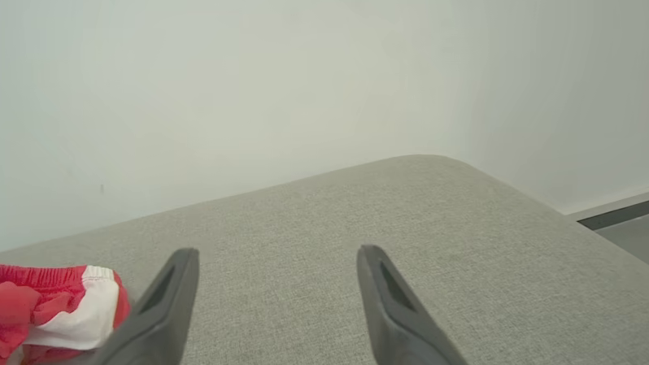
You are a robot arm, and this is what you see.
From where the picture was taken, the surface at (250, 32) is about 58 cm away.
The camera sees the surface at (642, 0) at a depth of 71 cm.
The real-world distance between the surface at (250, 32) and the surface at (568, 307) is approximately 50 cm.
Going straight from the surface at (303, 269) to the surface at (222, 265) covers 7 cm.
Of the surface at (222, 265) and the surface at (341, 56), nearest the camera position is the surface at (222, 265).
Seen from the camera, of the surface at (568, 307) and the surface at (303, 269) the further one is the surface at (303, 269).
Going straight from the surface at (341, 56) to the surface at (642, 0) covers 51 cm.
The depth of the surface at (542, 104) is 73 cm.
